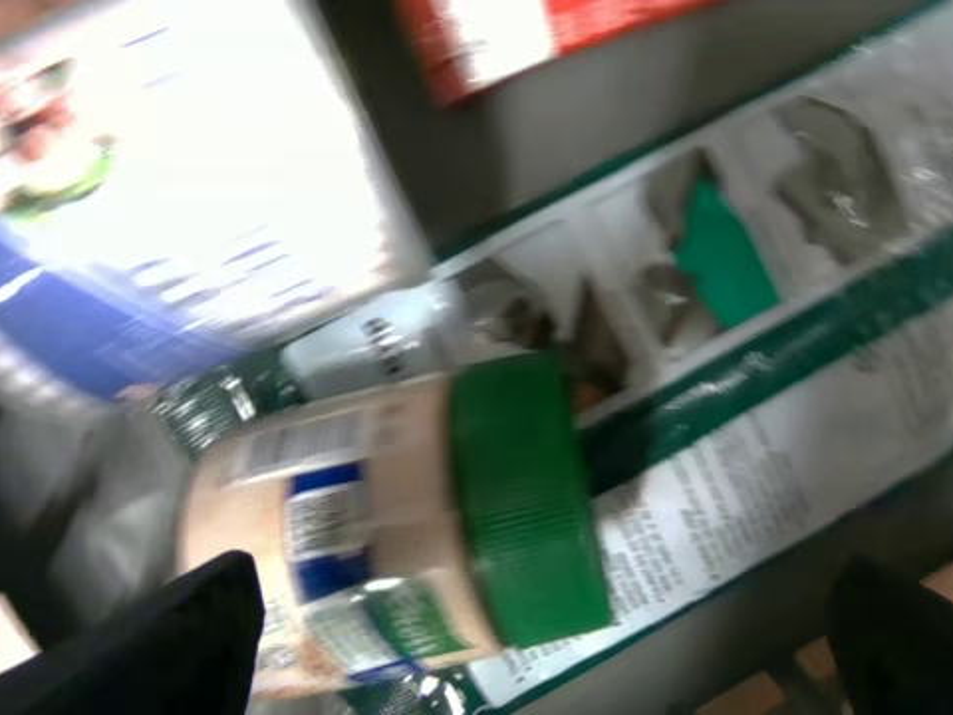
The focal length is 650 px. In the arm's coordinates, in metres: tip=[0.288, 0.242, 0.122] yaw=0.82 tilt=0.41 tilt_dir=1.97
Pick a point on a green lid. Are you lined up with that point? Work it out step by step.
Green lid: pixel (523, 483)
Going straight down, the gripper lands at: (510, 522)
Error right in the picture: about 0.003 m
Error up in the picture: about 0.007 m
Picture right, in the arm's axes = (cos(yaw), sin(yaw)) = (cos(0.82), sin(0.82)) = (0.682, 0.731)
Picture up, in the arm's axes = (-sin(yaw), cos(yaw)) = (-0.731, 0.682)
Move = error right * picture right + error up * picture up = 0.003 * (0.682, 0.731) + 0.007 * (-0.731, 0.682) = (-0.003, 0.007) m
New position = tip + move = (0.288, 0.242) + (-0.003, 0.007) = (0.285, 0.249) m
Distance to move = sqrt((-0.003)^2 + 0.007^2) = 0.008 m
Lined up (within 0.02 m)? 0.008 < 0.02, so yes
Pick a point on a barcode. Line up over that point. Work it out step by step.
Barcode: pixel (320, 443)
Going straight down, the gripper lands at: (510, 522)
Error right in the picture: about -0.037 m
Error up in the picture: about 0.013 m
Picture right, in the arm's axes = (cos(yaw), sin(yaw)) = (cos(0.82), sin(0.82)) = (0.682, 0.731)
Picture up, in the arm's axes = (-sin(yaw), cos(yaw)) = (-0.731, 0.682)
Move = error right * picture right + error up * picture up = -0.037 * (0.682, 0.731) + 0.013 * (-0.731, 0.682) = (-0.035, -0.018) m
New position = tip + move = (0.288, 0.242) + (-0.035, -0.018) = (0.253, 0.224) m
Distance to move = sqrt((-0.035)^2 + (-0.018)^2) = 0.039 m
Lined up already (within 0.02 m)? 0.039 >= 0.02, so no
